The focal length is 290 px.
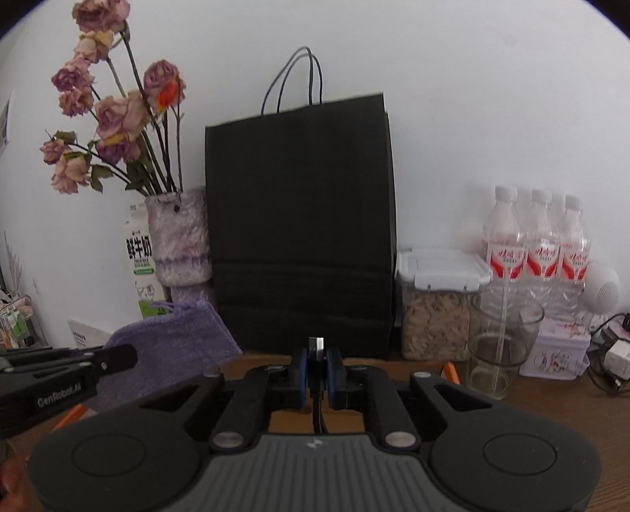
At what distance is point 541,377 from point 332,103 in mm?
421

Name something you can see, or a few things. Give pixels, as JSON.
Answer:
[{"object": "black USB cable", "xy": [316, 351]}]

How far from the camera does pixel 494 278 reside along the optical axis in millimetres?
322

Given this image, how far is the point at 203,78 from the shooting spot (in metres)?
0.412

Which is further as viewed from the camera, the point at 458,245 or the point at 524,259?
the point at 458,245

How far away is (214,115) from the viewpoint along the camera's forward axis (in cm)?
43.2

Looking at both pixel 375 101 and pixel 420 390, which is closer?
pixel 420 390

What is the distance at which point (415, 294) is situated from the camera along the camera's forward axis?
33.0cm

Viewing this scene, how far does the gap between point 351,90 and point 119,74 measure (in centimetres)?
58.9

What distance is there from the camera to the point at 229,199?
36.6 centimetres

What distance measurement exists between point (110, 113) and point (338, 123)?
11.38 inches

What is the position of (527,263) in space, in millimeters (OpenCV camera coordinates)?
(288, -29, 324)

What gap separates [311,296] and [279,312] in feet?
0.177

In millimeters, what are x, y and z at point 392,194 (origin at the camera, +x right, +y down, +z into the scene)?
(87, -102, 314)

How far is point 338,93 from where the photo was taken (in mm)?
369

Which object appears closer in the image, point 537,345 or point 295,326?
point 537,345

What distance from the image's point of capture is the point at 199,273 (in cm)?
42.4

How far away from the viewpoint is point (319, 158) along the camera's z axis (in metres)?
0.310
